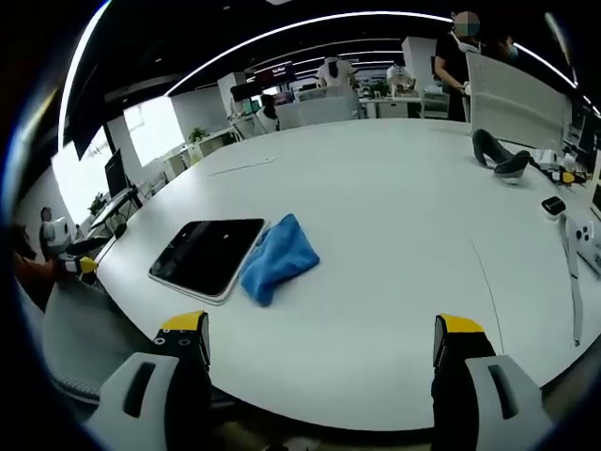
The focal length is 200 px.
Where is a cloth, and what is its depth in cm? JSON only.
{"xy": [277, 258], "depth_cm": 22.7}
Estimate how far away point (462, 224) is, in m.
0.229
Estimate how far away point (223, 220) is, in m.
0.363
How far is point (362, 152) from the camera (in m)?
0.520
